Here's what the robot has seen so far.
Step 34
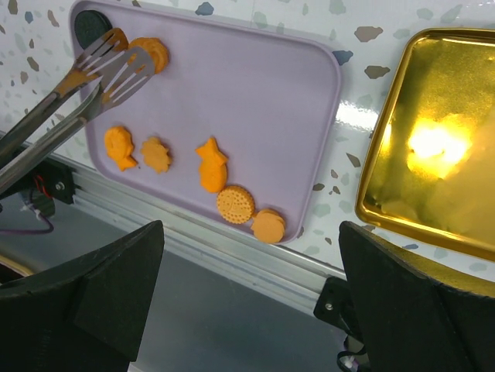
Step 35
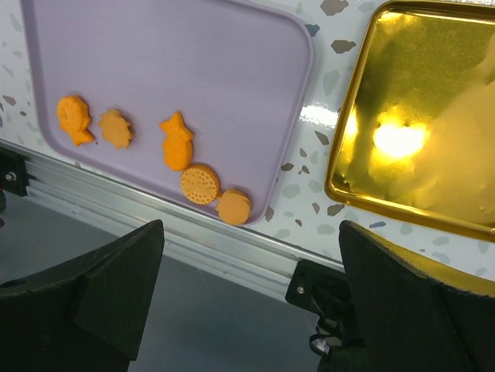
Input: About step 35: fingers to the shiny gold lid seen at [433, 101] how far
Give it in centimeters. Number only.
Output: 20.2
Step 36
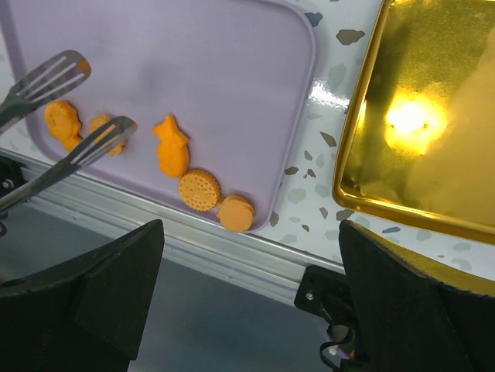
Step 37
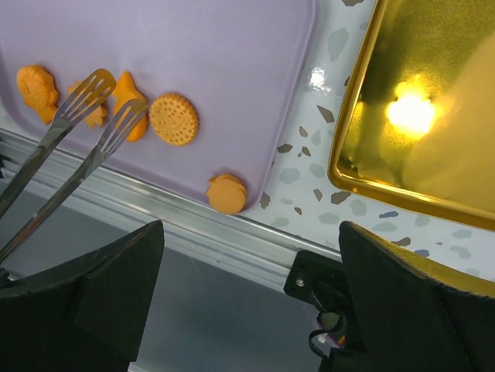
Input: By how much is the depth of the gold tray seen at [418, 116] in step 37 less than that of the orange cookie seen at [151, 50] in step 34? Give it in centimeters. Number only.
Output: 8.1
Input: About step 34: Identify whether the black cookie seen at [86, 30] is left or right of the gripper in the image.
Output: left
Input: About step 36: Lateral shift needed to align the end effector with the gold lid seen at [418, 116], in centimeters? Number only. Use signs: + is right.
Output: +12.8
